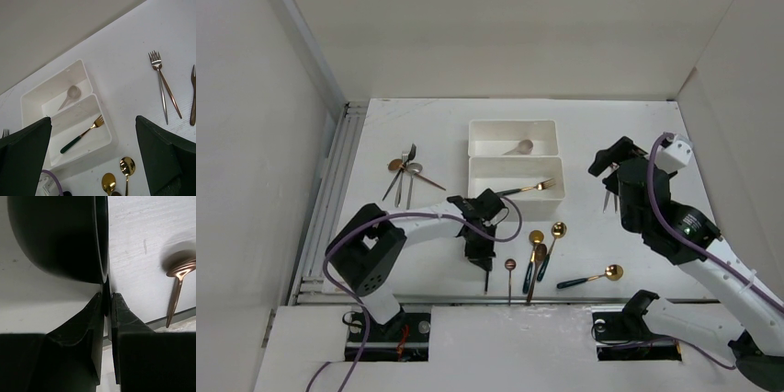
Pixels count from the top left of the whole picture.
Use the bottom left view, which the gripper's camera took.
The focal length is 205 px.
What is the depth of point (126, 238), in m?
0.112
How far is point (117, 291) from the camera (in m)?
0.149
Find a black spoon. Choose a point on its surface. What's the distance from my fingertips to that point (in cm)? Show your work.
Where the fingertips would meet: pixel (107, 296), depth ≈ 14.9 cm
Black spoon: pixel (61, 213), depth ≈ 7.4 cm
Ahead = object depth − fingertip depth = 7.4 − 14.9 = -7.5 cm
Right of the fingertips ≈ -1.3 cm
Down from the fingertips ≈ -3.8 cm
Straight-line distance = √(ahead² + right² + down²) = √((-7.5)² + (-1.3)² + (-3.8)²) = 8.5 cm
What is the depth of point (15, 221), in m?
0.078
